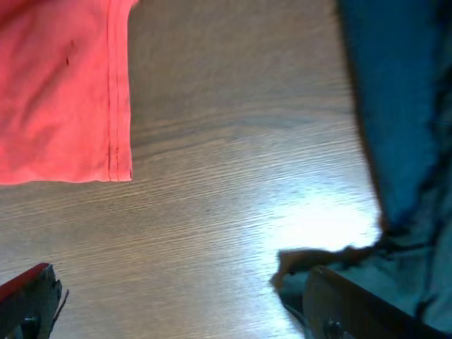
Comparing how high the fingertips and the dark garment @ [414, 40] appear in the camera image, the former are lower.
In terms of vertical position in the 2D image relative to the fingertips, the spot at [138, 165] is further up.
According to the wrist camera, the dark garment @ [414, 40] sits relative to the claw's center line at 6 cm up.
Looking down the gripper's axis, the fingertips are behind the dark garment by 16 cm.
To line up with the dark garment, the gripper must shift right.
